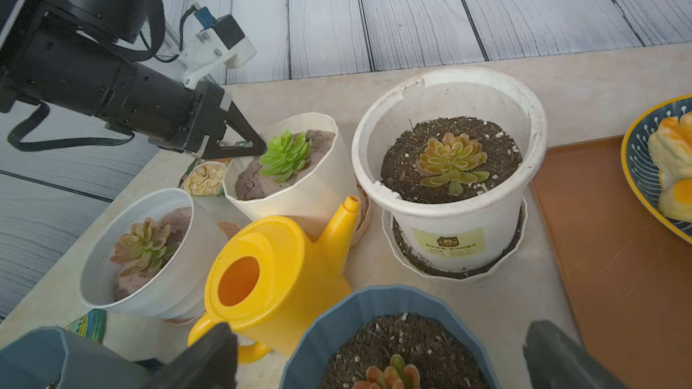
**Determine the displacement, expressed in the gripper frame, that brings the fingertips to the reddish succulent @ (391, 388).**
Right by 4 mm, down by 118 mm, forward by 46 mm.

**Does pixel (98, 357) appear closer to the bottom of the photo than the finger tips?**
Yes.

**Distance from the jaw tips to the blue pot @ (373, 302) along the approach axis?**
Roughly 89 mm.

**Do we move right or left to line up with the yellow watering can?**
Left.

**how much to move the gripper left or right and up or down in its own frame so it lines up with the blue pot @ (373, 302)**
Left by 9 mm, down by 99 mm.

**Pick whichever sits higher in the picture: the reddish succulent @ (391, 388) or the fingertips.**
The fingertips.

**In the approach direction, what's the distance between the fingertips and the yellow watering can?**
Roughly 111 mm.

